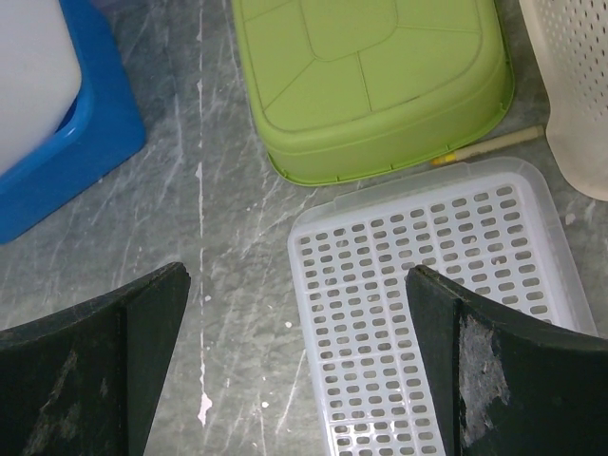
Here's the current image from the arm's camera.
The camera is separated from the surface at (567, 71) by 0.295m.
The z-distance from the camera to the surface at (543, 374) is 0.067m.
The estimated depth of the surface at (534, 431) from the camera is 0.072m.
The distance between the camera and the surface at (287, 378) comes out to 0.416m.
When the surface at (222, 287) and the surface at (413, 220) are compared by camera distance, the farther is the surface at (222, 287).
The surface at (572, 129) appears at a camera distance of 0.314m.
The vector from the surface at (222, 287) to the surface at (413, 220) has a length of 0.264m.
Taking depth into account, the surface at (572, 129) and the surface at (567, 71) are 0.049m apart.
